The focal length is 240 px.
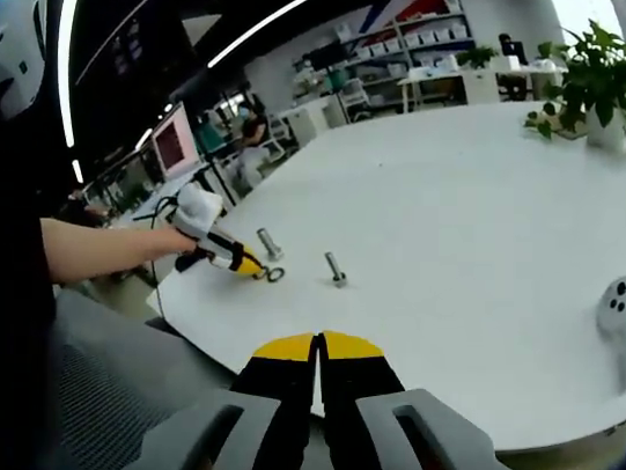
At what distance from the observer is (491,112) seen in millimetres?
677

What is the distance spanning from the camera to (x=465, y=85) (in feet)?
6.577

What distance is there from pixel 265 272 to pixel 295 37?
19.862 ft

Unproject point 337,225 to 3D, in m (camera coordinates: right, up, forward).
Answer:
(0.049, 0.020, 0.488)

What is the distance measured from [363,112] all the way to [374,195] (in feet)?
14.458

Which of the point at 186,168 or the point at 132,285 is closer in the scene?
the point at 186,168

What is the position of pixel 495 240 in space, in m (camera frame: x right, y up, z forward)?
(0.271, -0.011, 0.288)

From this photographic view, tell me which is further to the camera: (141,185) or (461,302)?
(141,185)

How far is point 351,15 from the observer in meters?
3.734

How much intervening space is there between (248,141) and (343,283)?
8.129ft

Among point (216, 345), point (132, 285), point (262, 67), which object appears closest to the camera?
point (216, 345)

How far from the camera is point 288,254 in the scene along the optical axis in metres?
0.474

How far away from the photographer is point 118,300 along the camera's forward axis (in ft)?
7.963

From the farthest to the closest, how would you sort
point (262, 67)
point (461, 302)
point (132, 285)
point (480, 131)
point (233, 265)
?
point (262, 67) > point (132, 285) > point (480, 131) > point (233, 265) > point (461, 302)

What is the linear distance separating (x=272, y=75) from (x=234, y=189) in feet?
13.618

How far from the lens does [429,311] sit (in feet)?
0.853

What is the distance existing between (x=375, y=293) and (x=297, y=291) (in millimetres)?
125

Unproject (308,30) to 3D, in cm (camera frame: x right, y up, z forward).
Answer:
(-8.5, 468.8, 416.9)

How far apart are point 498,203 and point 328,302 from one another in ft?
1.119

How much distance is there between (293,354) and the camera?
0.089m

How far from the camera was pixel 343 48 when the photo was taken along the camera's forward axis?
3120 millimetres

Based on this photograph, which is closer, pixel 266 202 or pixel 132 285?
pixel 266 202

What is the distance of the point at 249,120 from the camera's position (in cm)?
241.0
